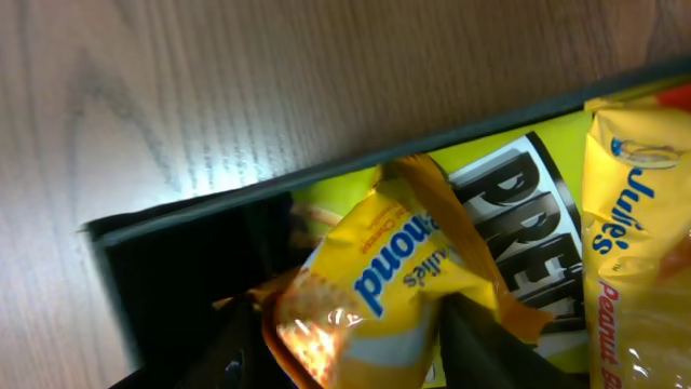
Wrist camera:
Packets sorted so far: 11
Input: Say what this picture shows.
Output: A gripper is at a yellow Julie's snack packet in a dark-edged tray or box on a wood-grain surface, with another yellow packet to the right.
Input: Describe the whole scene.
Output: A dark-edged tray or box sits on a brown wood-grain surface that reflects some light. Inside it are two yellow Julie's packets and something green with large black lettering on white. Dark gripper fingers reach in from the bottom of the view, around the packet nearer the middle.
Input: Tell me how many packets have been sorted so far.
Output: 11 packets
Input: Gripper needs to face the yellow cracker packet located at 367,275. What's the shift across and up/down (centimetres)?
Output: 0.6 cm to the right, 2.0 cm up
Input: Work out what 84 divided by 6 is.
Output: 14
